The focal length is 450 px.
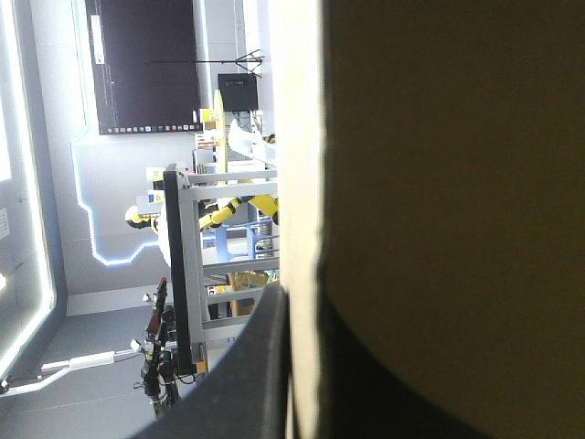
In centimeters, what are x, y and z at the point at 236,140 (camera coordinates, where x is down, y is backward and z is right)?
(-35.5, -282.1, -32.9)

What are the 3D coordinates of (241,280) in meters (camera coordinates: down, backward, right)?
(0.856, -4.642, -0.485)

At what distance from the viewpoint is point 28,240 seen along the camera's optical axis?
4991 mm

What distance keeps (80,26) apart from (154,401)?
15.464 feet

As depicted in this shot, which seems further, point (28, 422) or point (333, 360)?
point (28, 422)

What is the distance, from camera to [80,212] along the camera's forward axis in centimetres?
552.4

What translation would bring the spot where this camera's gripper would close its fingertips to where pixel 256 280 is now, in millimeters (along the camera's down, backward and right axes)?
(867, -4750, -353)

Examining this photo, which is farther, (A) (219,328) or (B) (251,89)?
(B) (251,89)

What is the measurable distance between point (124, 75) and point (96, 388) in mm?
3460

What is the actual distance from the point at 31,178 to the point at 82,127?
2.706 ft

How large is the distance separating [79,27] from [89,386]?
155.42 inches

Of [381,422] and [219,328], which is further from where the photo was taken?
[219,328]

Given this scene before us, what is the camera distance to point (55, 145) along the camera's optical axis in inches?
213.79

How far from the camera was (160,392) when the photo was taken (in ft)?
7.052

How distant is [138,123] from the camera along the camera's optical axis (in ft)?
18.192

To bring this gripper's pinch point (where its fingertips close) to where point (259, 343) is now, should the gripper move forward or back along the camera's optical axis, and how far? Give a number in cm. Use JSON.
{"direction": "back", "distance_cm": 3.4}

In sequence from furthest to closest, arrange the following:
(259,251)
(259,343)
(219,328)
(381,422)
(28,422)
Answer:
(259,251) > (28,422) > (219,328) > (259,343) > (381,422)

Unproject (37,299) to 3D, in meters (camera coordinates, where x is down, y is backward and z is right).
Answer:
(1.130, -5.034, -2.775)

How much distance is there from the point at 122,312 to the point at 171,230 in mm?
4032

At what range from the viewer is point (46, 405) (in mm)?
4164

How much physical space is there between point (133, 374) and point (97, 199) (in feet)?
7.175

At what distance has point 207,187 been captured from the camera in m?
1.843

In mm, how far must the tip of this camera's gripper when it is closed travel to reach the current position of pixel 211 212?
4465

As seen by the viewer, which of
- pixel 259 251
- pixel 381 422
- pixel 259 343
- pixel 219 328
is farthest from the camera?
pixel 259 251

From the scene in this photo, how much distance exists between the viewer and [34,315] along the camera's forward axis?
4.951 metres

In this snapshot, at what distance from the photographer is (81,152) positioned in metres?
5.452

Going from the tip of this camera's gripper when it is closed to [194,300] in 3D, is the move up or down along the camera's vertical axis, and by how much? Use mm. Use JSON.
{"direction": "down", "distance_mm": 405}
